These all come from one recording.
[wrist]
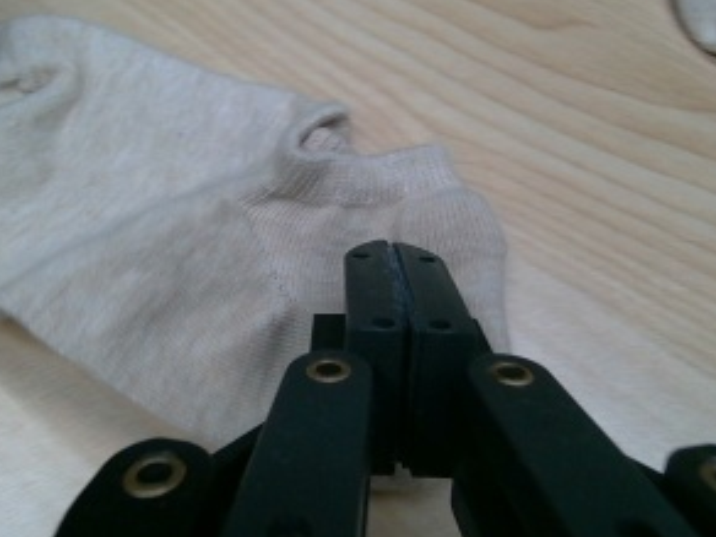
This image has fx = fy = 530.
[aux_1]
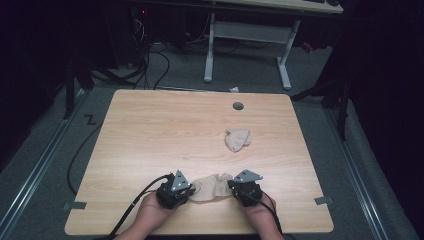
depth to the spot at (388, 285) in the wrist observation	86 mm
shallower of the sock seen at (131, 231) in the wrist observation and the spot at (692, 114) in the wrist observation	The sock seen at (131, 231) in the wrist observation
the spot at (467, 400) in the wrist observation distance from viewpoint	70 mm
